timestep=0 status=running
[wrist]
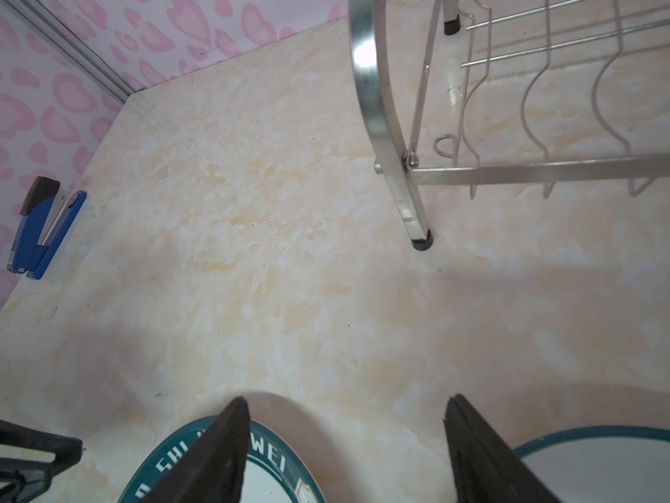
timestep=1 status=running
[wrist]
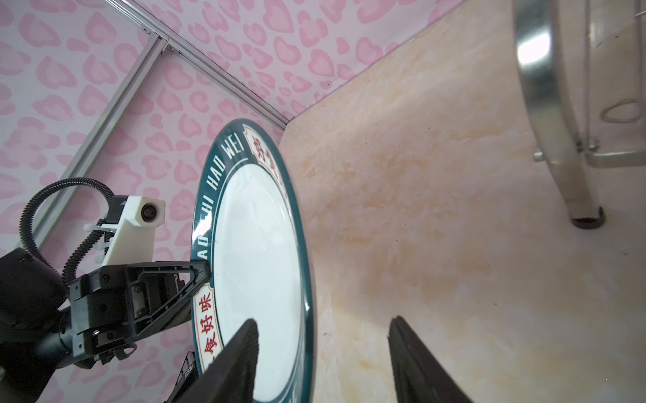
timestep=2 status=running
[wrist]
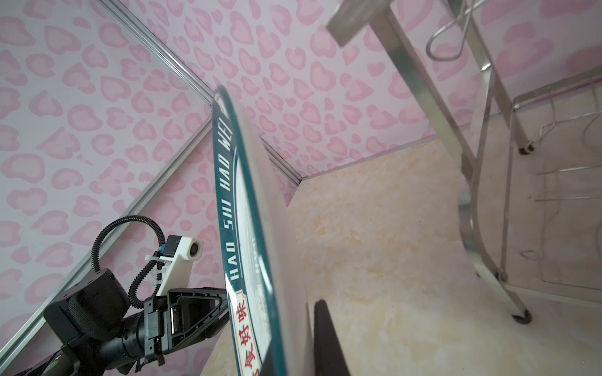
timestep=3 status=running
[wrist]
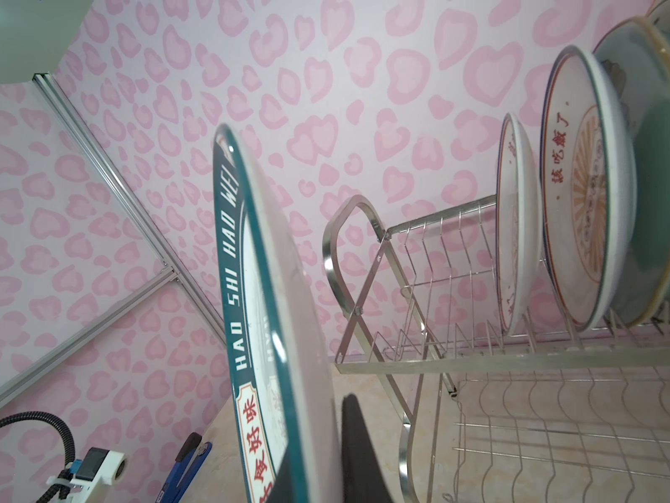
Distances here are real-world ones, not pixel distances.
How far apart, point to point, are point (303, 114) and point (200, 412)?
Looks like 33.7 in.
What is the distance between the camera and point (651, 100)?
I'd say 5.8 in.
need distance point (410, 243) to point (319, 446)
About 21.2 in apart.
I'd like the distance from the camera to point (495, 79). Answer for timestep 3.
16.0 in, roughly.
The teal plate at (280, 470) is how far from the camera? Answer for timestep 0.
The camera is 7.0 in from the teal plate at (280, 470).
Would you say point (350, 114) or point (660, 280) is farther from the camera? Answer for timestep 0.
It's point (350, 114).
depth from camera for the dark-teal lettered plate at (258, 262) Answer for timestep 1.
Roughly 6.1 in.
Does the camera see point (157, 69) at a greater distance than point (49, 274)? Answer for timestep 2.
Yep
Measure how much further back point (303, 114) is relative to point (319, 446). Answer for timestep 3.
Around 18.7 in, I think.
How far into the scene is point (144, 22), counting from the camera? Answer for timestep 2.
27.0 in, roughly.
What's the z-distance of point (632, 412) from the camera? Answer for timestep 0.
About 5.2 in.
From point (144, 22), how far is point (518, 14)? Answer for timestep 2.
It comes to 35.7 in.
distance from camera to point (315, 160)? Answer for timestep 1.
About 19.7 in.
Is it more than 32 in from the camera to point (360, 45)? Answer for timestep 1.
Nope
